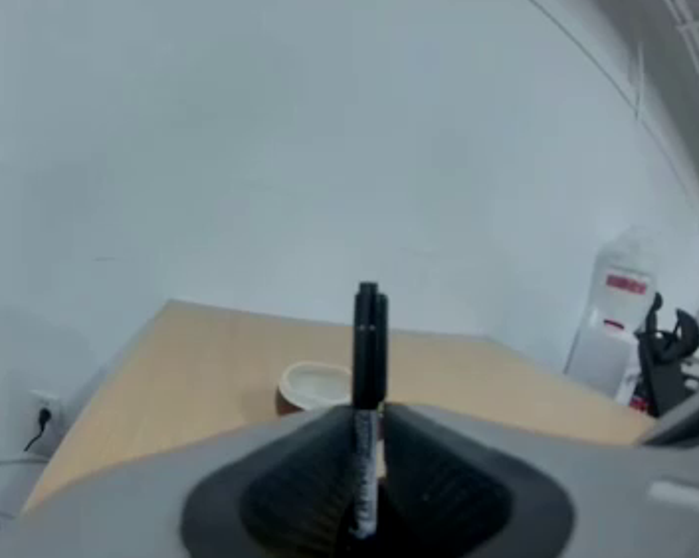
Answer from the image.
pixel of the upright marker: <367, 353>
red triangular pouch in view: No.
